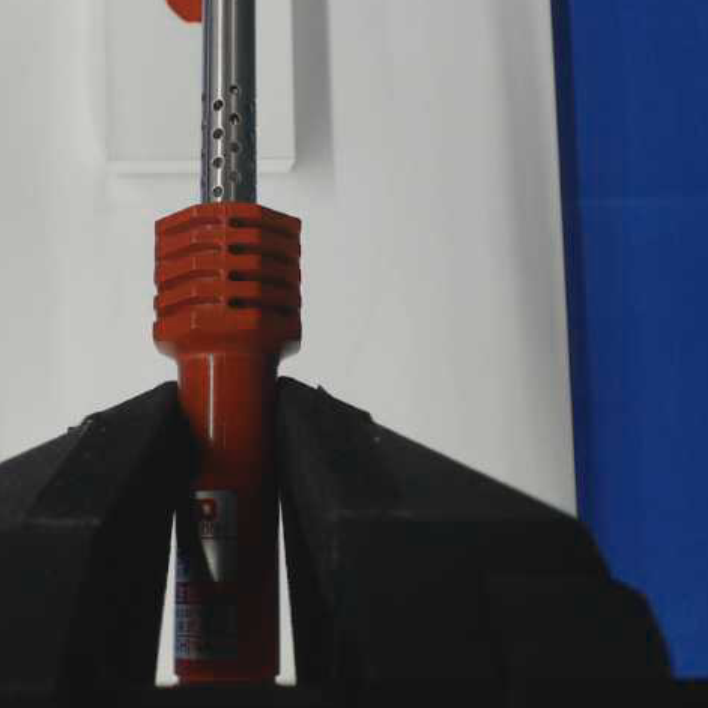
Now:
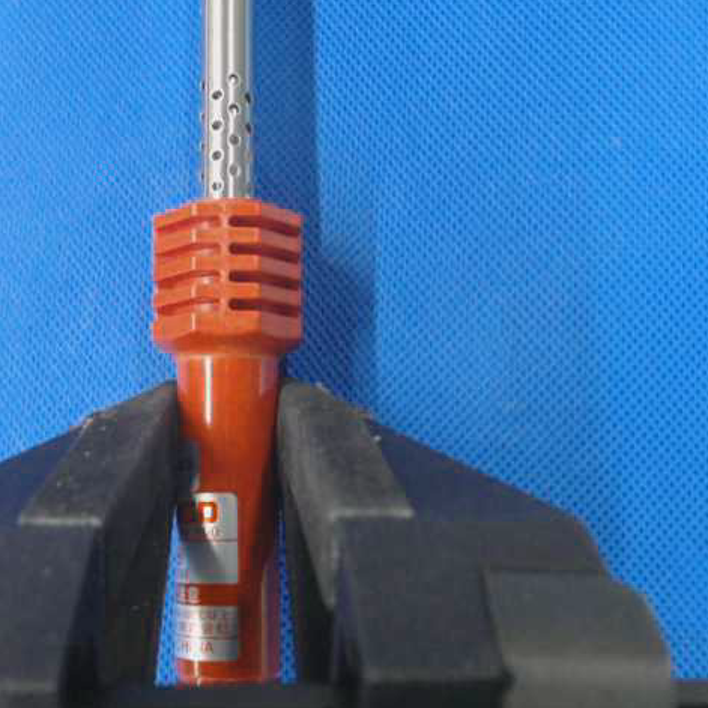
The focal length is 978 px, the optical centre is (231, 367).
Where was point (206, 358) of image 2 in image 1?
moved
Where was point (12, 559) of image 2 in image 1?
on the gripper
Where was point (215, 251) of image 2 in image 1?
moved
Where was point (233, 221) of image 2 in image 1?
moved
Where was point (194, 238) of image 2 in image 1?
moved
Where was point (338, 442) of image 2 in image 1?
on the gripper
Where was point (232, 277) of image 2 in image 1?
moved
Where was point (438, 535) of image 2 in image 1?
on the gripper
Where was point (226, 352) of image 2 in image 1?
moved
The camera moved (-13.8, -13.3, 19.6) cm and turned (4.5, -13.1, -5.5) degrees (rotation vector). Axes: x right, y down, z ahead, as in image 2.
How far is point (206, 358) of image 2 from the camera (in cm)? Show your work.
Same point in image 1: it moved, so can't triangulate
Depth ≈ 14.8 cm
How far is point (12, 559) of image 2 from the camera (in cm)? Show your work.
Same point in image 1: it moves with the camera, so can't triangulate
Depth ≈ 7.8 cm
